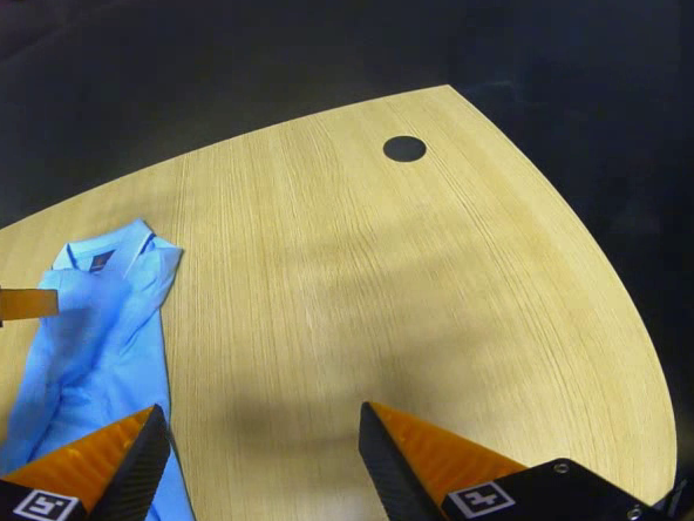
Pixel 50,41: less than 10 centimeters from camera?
no
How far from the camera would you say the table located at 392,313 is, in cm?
~33.1 centimeters
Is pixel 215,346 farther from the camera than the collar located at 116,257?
no
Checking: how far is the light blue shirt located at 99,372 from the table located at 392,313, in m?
~0.299 meters
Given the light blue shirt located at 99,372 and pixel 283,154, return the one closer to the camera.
the light blue shirt located at 99,372
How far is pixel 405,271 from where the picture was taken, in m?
~0.358 meters
